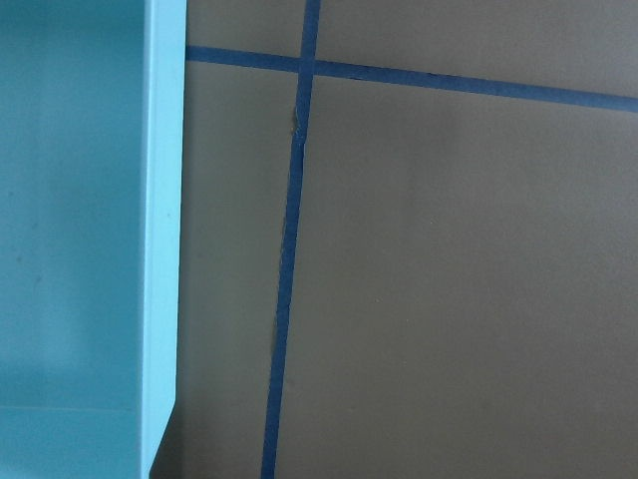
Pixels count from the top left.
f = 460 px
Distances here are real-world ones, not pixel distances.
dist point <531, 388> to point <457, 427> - 7 cm
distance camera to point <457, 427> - 36 cm
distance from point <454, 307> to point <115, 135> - 27 cm
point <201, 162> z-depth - 33 cm
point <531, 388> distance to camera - 36 cm
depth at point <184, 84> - 32 cm
